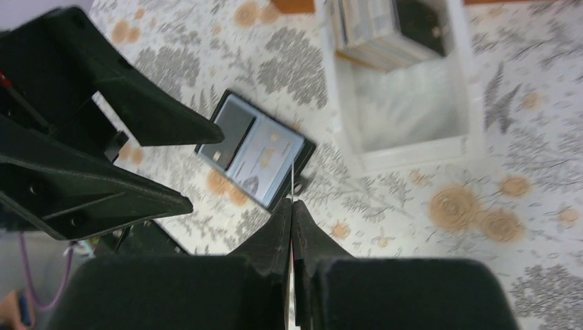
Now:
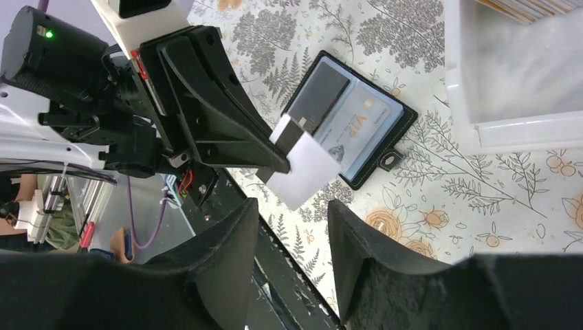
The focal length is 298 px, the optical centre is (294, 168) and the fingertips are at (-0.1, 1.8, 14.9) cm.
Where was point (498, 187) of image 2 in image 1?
[381, 199]
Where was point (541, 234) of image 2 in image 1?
[412, 232]
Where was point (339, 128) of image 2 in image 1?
[252, 160]
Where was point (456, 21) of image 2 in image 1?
[332, 70]
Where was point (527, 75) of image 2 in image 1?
[389, 112]
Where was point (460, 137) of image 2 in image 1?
[348, 165]
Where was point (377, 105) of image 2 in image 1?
[282, 138]
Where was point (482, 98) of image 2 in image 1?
[362, 130]
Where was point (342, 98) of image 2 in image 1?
[251, 134]
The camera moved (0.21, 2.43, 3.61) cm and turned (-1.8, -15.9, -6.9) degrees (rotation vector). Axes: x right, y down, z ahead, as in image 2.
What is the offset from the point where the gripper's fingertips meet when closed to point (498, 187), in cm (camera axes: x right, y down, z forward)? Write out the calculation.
Same point in image 1: (381, 199)
Lens distortion: small
With the camera's turn undone = (381, 199) rotated by (1.8, 15.9, 6.9) degrees = (476, 210)
Shift in y = 210 - 187 = 23 px
Pixels from centre = 210 - 168 = 42 px
Depth = (focal length * move down - pixels from centre * move ahead) / shift = (298 * 2.43 - 42 * 3.61) / 23 = (724.14 - 151.62) / 23 = 572.52 / 23 = 24.9 cm
Right of the camera ≈ 17.3 cm
Down from the camera ≈ 1.6 cm
From the fingertips = (right, down, depth) - fingertips = (17.3, 1.6, 24.9) - (-0.1, 1.8, 14.9) = (17.4, -0.2, 10.0) cm
Would the fingertips close on that exact spot? no
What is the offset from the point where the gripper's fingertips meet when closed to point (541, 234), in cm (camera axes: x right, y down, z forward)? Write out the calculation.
Same point in image 1: (412, 232)
Lens distortion: small, but the shift is too small to rely on once the turn is undone
Depth by eye ≈ 22.7 cm
Right of the camera ≈ 19.1 cm
Down from the camera ≈ 5.1 cm
From the fingertips = (right, down, depth) - fingertips = (19.1, 5.1, 22.7) - (-0.1, 1.8, 14.9) = (19.2, 3.3, 7.8) cm
Would the fingertips close on that exact spot? no
